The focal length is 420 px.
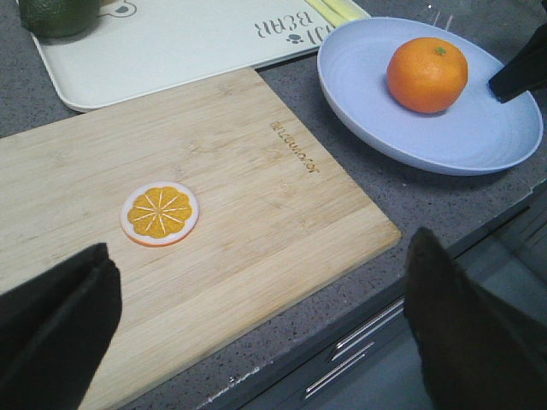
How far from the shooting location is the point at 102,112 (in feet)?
1.25

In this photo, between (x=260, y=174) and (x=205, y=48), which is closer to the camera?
(x=260, y=174)

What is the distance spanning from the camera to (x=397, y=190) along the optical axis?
37.0 centimetres

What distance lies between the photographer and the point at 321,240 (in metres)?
0.32

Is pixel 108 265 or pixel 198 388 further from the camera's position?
pixel 198 388

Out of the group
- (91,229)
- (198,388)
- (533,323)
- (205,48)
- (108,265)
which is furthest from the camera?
(205,48)

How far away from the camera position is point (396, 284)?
1.057 feet

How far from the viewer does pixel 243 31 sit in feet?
1.65

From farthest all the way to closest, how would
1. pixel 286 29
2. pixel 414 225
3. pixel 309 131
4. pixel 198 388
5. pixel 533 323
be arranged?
pixel 286 29 → pixel 309 131 → pixel 414 225 → pixel 198 388 → pixel 533 323

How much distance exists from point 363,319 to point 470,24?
16.68 inches

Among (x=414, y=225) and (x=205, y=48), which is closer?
(x=414, y=225)

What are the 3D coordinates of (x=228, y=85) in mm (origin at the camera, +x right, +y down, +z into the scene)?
(-46, -101, 424)

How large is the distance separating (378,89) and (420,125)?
63mm

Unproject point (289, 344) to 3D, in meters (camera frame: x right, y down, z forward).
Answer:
(0.010, 0.105, 0.279)

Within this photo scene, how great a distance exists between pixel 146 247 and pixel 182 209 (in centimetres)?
3.9

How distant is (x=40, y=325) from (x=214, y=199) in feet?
0.86

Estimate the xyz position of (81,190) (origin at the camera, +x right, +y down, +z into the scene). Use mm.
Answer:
(-149, 4, 326)

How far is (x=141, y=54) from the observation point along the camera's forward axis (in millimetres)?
458

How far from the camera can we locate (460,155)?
1.298 feet

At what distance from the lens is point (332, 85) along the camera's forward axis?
1.431 ft

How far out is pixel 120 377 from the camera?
25.0cm

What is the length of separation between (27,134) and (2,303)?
1.085ft
